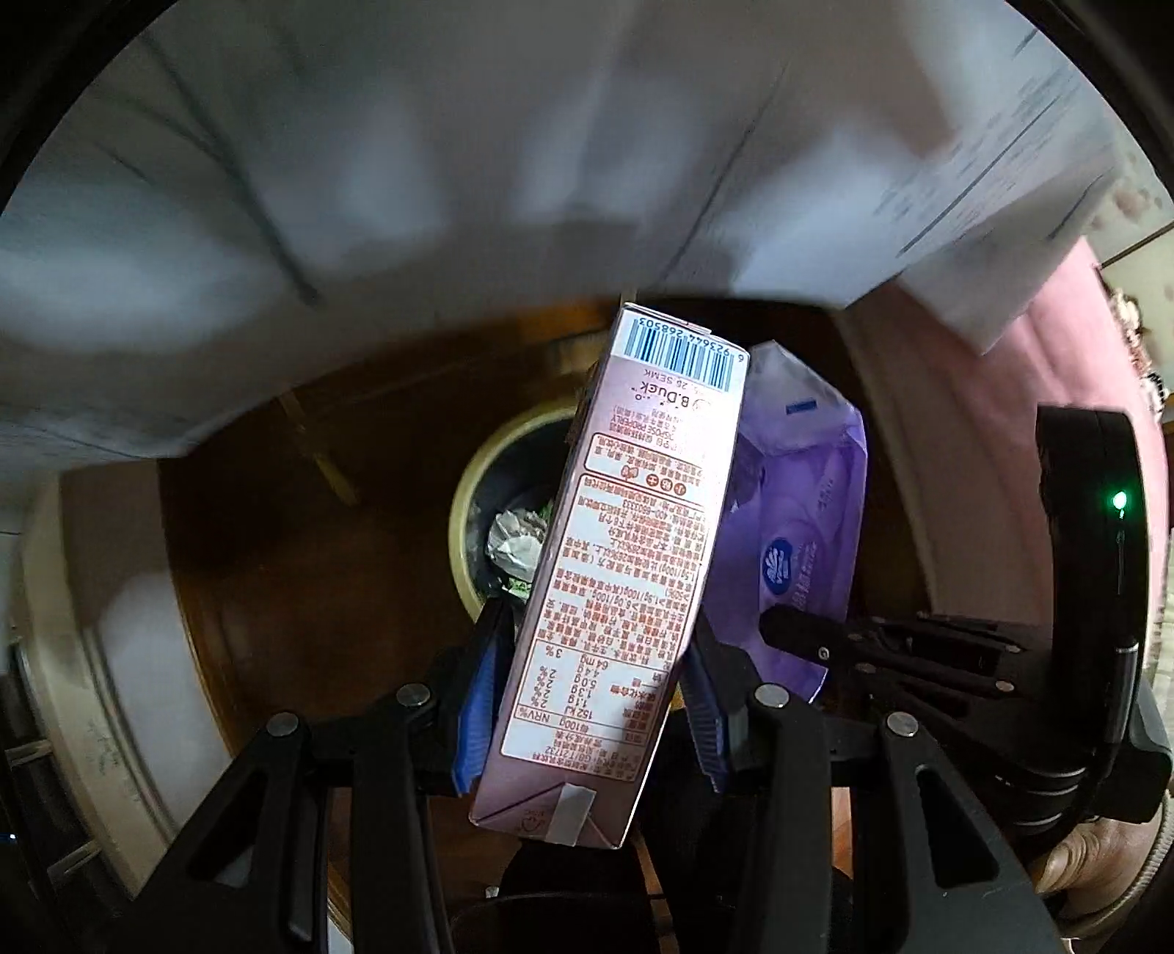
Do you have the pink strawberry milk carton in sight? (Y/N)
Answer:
Y
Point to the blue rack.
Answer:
I can't see the blue rack here.
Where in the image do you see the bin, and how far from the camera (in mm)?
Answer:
(470, 500), 344 mm
